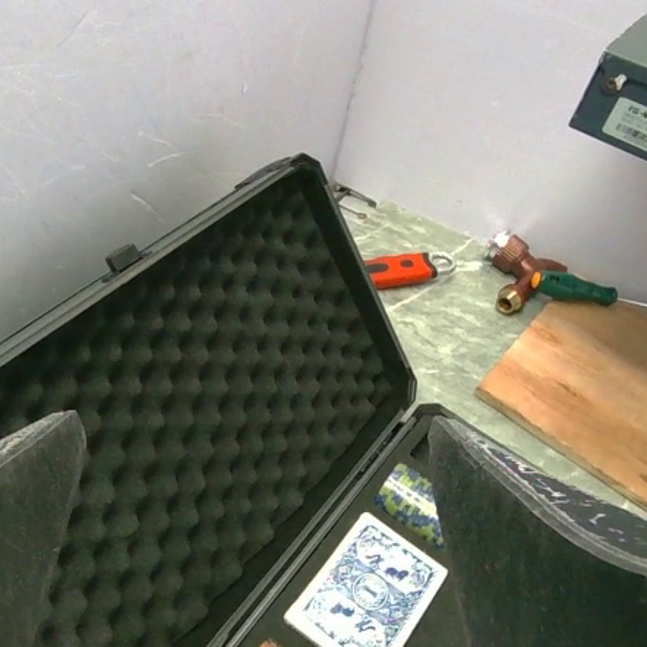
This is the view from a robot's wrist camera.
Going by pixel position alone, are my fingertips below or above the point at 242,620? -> Above
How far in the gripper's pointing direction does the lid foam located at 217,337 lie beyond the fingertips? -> Around 18.4 cm
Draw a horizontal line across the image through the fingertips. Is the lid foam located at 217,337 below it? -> No
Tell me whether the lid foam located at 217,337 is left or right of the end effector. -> Left
